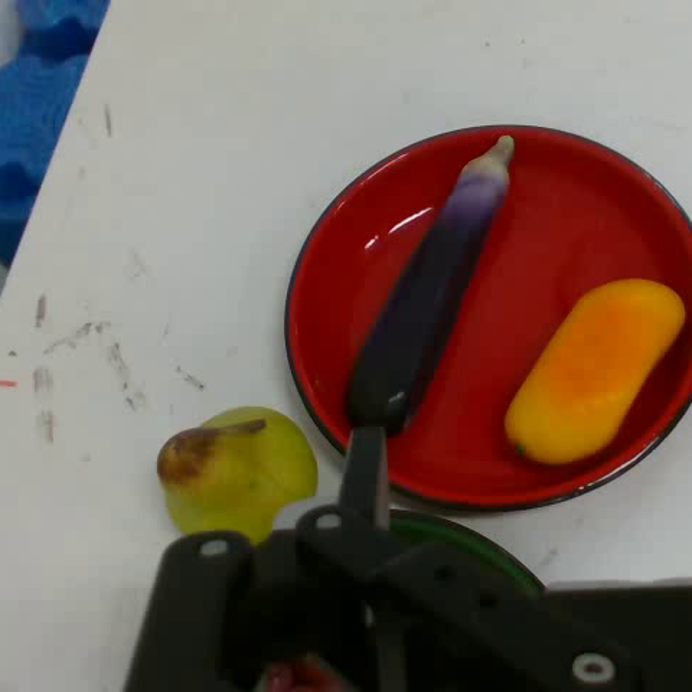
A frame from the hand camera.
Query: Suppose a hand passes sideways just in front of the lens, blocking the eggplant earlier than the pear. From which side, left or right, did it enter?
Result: right
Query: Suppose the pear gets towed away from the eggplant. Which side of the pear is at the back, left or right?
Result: right
